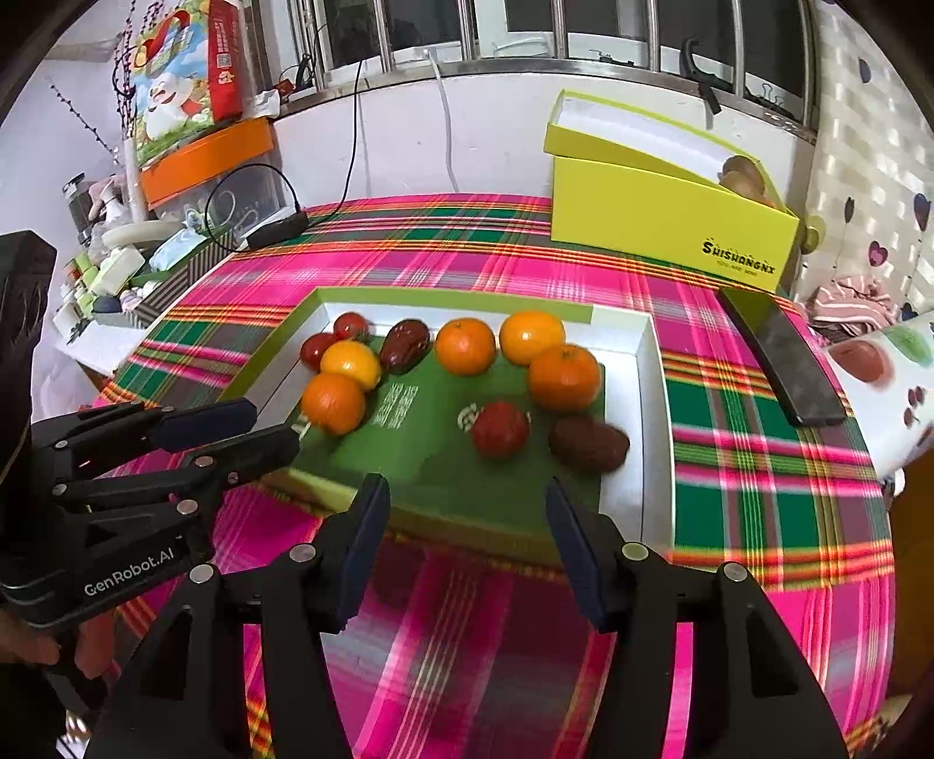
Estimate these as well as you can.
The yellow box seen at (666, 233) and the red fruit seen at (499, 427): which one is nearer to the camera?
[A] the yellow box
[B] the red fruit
[B] the red fruit
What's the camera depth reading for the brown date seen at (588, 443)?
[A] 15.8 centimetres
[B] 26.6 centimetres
[A] 15.8 centimetres
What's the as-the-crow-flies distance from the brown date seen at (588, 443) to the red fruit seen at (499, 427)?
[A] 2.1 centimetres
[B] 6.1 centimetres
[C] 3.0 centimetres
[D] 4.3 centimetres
[D] 4.3 centimetres
